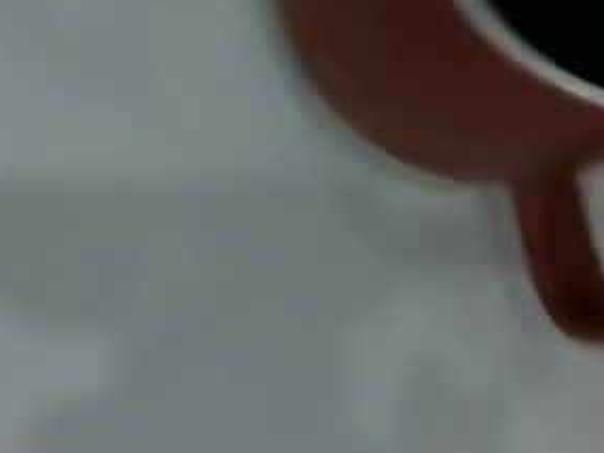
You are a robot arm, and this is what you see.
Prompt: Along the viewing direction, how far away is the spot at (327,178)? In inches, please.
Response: 11.5 inches or so.

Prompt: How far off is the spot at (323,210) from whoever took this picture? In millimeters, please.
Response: 291 millimeters or so.

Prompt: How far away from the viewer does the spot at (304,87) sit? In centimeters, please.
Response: Depth: 29.0 centimeters.

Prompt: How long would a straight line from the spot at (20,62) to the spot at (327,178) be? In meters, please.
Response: ~0.073 meters

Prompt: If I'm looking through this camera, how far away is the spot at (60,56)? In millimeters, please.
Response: Roughly 275 millimeters from the viewpoint.

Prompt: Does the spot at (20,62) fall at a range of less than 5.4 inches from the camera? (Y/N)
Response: N

